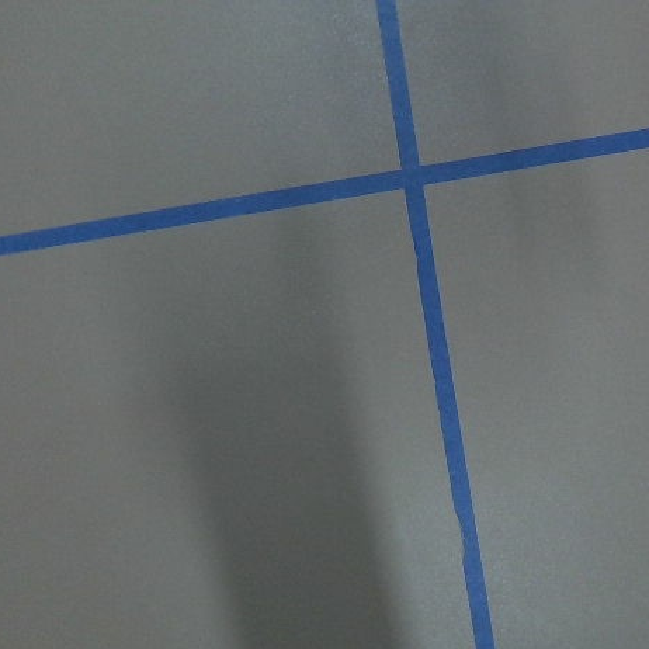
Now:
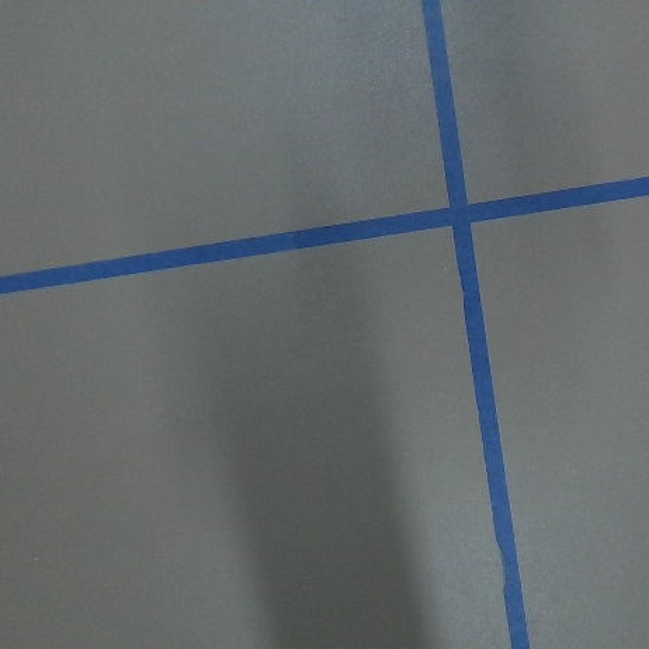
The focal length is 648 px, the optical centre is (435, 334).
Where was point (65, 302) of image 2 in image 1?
[4, 273]
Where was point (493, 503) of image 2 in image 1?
[451, 472]
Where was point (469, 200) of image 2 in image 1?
[421, 161]
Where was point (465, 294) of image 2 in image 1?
[419, 259]
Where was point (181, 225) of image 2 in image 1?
[123, 191]
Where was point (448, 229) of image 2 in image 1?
[401, 192]
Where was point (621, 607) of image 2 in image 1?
[581, 574]
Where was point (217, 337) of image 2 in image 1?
[163, 307]
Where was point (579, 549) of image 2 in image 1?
[538, 517]
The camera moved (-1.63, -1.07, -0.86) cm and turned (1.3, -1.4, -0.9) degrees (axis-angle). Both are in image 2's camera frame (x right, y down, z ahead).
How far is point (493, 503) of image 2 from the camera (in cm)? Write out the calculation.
In image 1: (451, 472)
Lens distortion: small
Without the rotation = (451, 472) rotated by (-1.3, 1.4, 0.9) degrees = (465, 488)
Disparity in x = 465 − 493 = -28 px
Pixels from centre = 465 − 435 = 30 px
Depth = (focal length × move right − pixels from centre × move ahead) ÷ disparity = (648 × (-1.63) − 30 × (-0.86)) ÷ (-28) = (-1056.24 − (-25.8)) ÷ (-28) = -1030.44 ÷ (-28) = 36.8 cm
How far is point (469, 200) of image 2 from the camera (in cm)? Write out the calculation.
In image 1: (421, 161)
Lens distortion: small
Without the rotation = (421, 161) rotated by (-1.3, 1.4, 0.9) degrees = (439, 177)
Disparity in x = 439 − 469 = -30 px
Pixels from centre = 439 − 435 = 4 px
Depth = (focal length × move right − pixels from centre × move ahead) ÷ disparity = (648 × (-1.63) − 4 × (-0.86)) ÷ (-30) = (-1056.24 − (-3.44)) ÷ (-30) = -1052.8 ÷ (-30) = 35.1 cm
